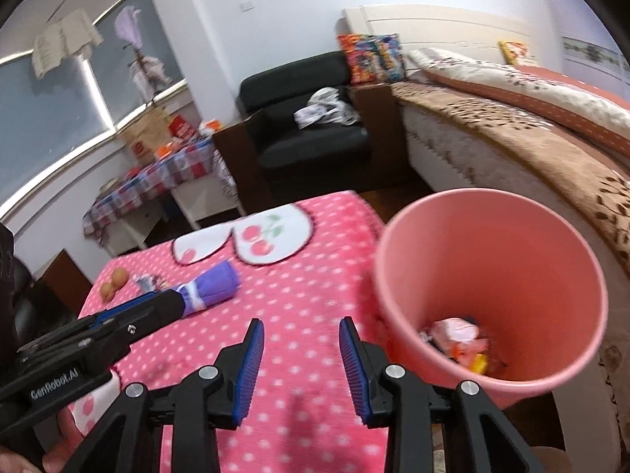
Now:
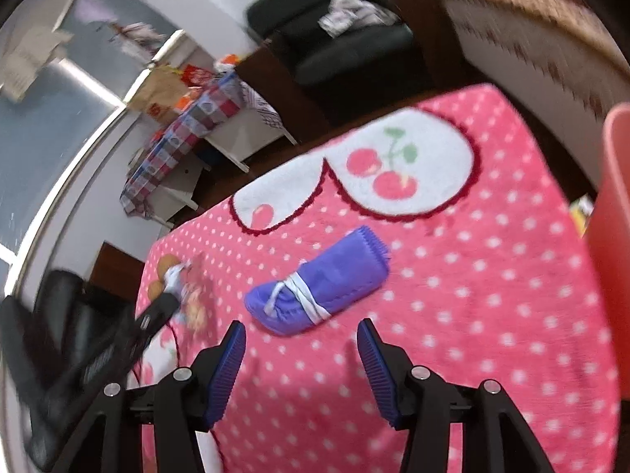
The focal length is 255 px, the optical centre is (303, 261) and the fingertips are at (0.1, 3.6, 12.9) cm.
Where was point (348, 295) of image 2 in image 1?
[213, 295]
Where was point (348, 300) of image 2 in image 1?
[214, 298]
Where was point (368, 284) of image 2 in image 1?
[224, 291]
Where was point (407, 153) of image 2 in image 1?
[276, 230]
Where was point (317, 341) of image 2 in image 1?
[196, 321]
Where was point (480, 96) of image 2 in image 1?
[337, 198]
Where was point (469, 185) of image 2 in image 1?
[300, 250]
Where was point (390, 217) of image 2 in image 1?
[251, 264]
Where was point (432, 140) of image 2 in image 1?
[293, 224]
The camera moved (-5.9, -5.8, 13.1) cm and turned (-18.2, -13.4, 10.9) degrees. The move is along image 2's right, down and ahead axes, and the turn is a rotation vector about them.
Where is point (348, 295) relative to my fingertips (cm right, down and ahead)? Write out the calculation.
Match in image 1: (213, 295)
Lens distortion: too large to triangulate
Estimated depth: about 14.5 cm
Right of the camera = (x - centre x) * depth / focal length = (348 - 303) * 14.5 / 255 = 2.6 cm
Down from the camera = (y - centre y) * depth / focal length = (295 - 261) * 14.5 / 255 = 1.9 cm
Offset = (right, down, depth) - fingertips = (2.6, 1.9, 14.5) - (0.1, 3.6, 12.9) = (2.5, -1.7, 1.6) cm
Would closing now pinch that exact spot? no
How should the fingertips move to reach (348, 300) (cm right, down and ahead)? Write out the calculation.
Match in image 1: (214, 298)
Lens distortion: small
Without the rotation = (214, 298) rotated by (18.2, 13.4, -10.9) degrees = (278, 227)
Shift in y = 227 - 300 = -73 px
Pixels from centre = 227 - 261 = -34 px
Depth = (focal length * move down - pixels from centre * move ahead) / shift = (255 * (-5.8) - (-34) * 13.1) / (-73) = (-1479 - (-445.4)) / (-73) = -1033.6 / (-73) = 14.2 cm
Right of the camera = (x - centre x) * depth / focal length = (348 - 303) * 14.2 / 255 = 2.5 cm
Down from the camera = (y - centre y) * depth / focal length = (300 - 261) * 14.2 / 255 = 2.2 cm
Offset = (right, down, depth) - fingertips = (2.5, 2.2, 14.2) - (0.1, 3.6, 12.9) = (2.4, -1.4, 1.3) cm
Would closing now pinch that exact spot? no
